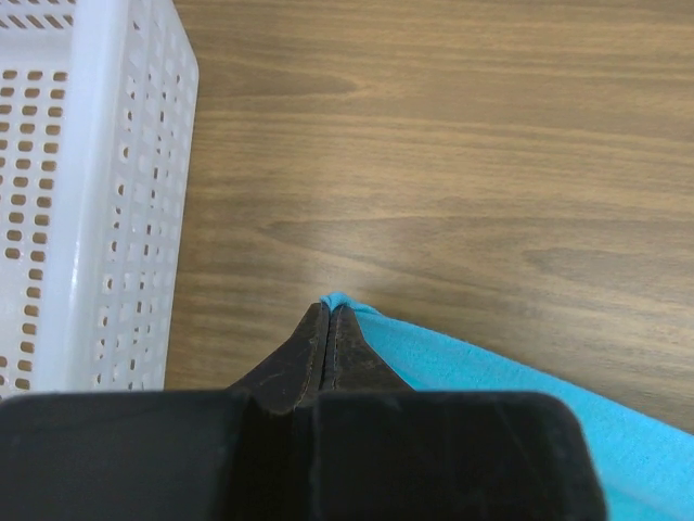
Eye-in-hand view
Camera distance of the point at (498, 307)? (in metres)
Depth: 0.185 metres.
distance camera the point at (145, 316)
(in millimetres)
Looks like 169 millimetres.
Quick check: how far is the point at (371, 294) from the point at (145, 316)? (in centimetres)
Around 9.5 centimetres, point to point.
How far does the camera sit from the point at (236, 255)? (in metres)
Maybe 0.206 metres.
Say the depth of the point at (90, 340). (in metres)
Roughly 0.106 metres from the viewpoint.
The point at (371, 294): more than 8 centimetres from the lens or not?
Yes.
